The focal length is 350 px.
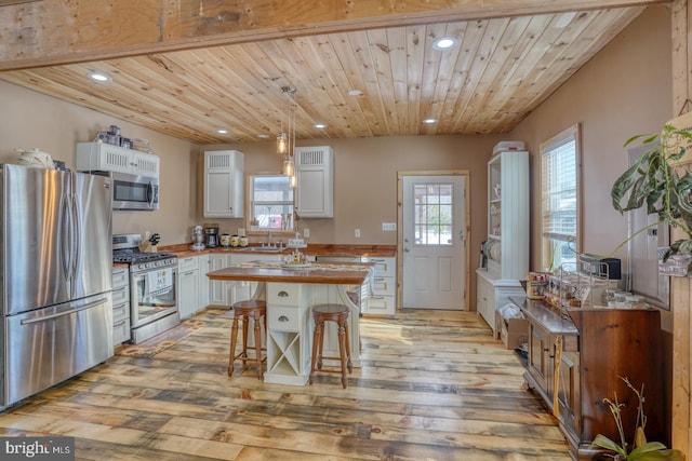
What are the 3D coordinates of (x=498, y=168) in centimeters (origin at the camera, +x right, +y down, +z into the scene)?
(200, -80, 458)

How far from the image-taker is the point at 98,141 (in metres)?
3.79

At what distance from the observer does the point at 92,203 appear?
10.3 feet

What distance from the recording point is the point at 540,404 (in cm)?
258

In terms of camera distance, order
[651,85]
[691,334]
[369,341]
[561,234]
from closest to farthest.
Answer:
[691,334] < [651,85] < [561,234] < [369,341]

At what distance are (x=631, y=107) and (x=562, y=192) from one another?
3.88 feet

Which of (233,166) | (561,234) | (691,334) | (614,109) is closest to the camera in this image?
(691,334)

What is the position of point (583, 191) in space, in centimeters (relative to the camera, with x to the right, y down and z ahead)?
(189, -31, 279)

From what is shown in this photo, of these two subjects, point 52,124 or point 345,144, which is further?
point 345,144

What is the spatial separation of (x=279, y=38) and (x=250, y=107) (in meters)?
2.10

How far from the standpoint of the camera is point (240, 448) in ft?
6.88

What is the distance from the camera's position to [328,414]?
2.46m

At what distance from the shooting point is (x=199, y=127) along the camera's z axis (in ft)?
15.6

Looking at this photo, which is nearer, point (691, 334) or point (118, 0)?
point (691, 334)

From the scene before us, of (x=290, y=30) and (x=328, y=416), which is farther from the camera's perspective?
(x=328, y=416)

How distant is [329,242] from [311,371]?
9.10 ft

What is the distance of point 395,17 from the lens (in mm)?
1720

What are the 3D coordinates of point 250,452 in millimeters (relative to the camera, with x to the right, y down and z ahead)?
(-560, 1305, 2057)

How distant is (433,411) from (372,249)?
299cm

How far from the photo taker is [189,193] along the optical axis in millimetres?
5680

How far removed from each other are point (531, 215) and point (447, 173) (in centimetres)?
144

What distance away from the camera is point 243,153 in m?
5.68

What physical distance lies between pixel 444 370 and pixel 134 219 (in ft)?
13.5
